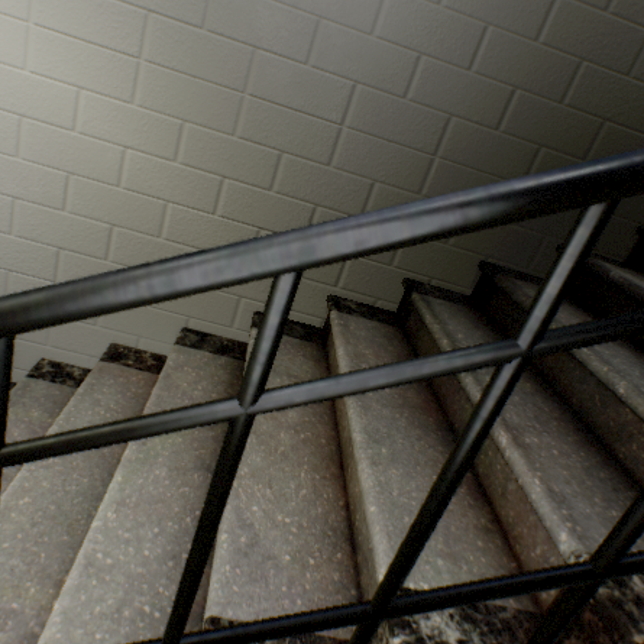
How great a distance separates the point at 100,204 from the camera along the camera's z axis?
72.9 inches

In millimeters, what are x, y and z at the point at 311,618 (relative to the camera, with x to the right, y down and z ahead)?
(-19, 468, 788)

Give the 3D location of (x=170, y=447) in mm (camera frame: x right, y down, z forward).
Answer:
(-485, 390, 1489)

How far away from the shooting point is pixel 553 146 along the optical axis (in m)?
1.88

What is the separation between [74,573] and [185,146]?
1443 mm

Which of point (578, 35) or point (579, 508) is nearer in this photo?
point (579, 508)

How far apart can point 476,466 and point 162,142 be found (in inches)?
62.3

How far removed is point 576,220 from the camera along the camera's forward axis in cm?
51

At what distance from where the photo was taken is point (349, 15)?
1602 millimetres

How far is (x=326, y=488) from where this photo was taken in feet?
4.34

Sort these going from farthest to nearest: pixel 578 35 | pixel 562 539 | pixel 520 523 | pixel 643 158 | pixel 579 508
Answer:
pixel 578 35
pixel 520 523
pixel 579 508
pixel 562 539
pixel 643 158

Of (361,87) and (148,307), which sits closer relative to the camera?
(361,87)

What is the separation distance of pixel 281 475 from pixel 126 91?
1485 mm

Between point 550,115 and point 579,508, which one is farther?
point 550,115

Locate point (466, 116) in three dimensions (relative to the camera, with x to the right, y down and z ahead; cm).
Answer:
(57, -82, 180)

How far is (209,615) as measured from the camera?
0.94 meters

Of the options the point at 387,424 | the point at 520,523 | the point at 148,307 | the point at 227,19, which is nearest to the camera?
the point at 520,523

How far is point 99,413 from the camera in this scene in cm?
175

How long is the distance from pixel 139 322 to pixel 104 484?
2.66 ft

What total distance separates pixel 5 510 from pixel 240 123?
1.49 meters

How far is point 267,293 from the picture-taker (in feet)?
6.85

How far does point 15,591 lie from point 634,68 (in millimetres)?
2622

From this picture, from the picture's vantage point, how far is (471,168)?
1893mm
